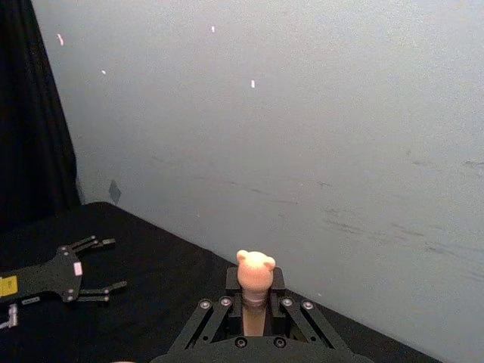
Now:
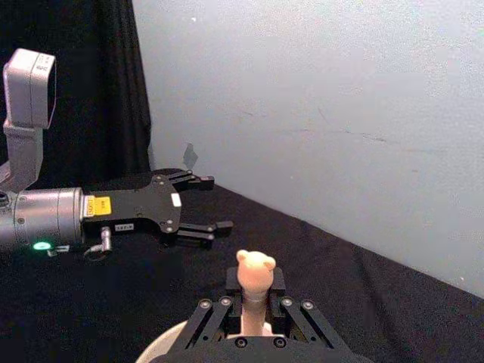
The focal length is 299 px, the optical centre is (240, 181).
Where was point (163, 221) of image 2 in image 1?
[65, 291]
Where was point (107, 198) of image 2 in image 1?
[14, 277]
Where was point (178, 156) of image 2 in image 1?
[104, 190]
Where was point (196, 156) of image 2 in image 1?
[119, 192]
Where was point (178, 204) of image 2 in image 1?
[80, 272]
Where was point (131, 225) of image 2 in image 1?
[37, 298]
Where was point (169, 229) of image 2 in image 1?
[70, 298]
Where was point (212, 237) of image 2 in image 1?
[107, 298]
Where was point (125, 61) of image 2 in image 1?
[42, 102]
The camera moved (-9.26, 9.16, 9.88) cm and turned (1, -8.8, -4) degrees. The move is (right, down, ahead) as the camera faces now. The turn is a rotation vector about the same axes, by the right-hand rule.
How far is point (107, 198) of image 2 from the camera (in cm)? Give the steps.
Same point in image 1: (14, 277)
Lens distortion: small
Without the rotation = (14, 277) rotated by (-1, 8.8, 4) degrees = (73, 260)
Parallax in y = 260 - 198 = 62 px
Pixels from centre = 260 - 181 = 79 px
Depth = (focal length × move down - pixels from centre × move ahead) / parallax = (299 × 9.16 - 79 × 9.88) / 62 = (2738.84 - 780.52) / 62 = 1958.32 / 62 = 31.6 cm
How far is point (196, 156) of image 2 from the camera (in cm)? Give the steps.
Same point in image 1: (119, 192)
Lens distortion: small
Without the rotation = (119, 192) rotated by (-1, 8.8, 4) degrees = (169, 190)
Parallax in y = 190 - 156 = 34 px
Pixels from centre = 190 - 181 = 9 px
Depth = (focal length × move down - pixels from centre × move ahead) / parallax = (299 × 9.16 - 9 × 9.88) / 34 = (2738.84 - 88.92) / 34 = 2649.92 / 34 = 77.9 cm
